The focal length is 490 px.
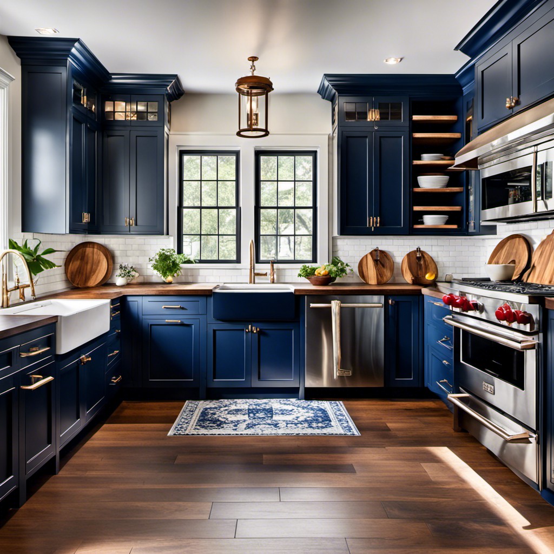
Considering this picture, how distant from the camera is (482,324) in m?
3.07

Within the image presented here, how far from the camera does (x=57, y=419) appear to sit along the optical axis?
2.78 m

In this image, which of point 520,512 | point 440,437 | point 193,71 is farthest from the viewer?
point 193,71

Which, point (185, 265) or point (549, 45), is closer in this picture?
point (549, 45)

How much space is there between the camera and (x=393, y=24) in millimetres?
3426

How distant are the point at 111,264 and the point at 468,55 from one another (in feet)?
12.0

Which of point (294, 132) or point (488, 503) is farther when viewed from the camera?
point (294, 132)

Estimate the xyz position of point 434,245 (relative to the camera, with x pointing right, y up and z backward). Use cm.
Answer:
(158, 32, -489)

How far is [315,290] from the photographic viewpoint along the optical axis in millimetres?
4223

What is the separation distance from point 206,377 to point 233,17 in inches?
111

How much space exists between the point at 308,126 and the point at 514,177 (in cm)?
228

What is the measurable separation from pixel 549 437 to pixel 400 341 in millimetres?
1916

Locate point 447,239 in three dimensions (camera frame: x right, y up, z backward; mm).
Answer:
(1701, 376, -4895)

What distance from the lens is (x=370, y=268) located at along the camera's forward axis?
16.0 feet

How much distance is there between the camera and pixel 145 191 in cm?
457

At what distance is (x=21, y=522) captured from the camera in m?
2.28

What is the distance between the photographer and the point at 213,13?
128 inches

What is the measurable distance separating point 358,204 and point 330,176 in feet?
1.65

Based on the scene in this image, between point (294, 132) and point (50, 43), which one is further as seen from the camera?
point (294, 132)

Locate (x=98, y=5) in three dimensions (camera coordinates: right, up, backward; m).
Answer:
(-1.15, 1.75, -3.15)

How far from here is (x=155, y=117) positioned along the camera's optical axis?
15.0ft

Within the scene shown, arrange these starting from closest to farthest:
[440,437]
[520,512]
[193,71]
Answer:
[520,512], [440,437], [193,71]

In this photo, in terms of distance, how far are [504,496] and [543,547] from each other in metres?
0.46
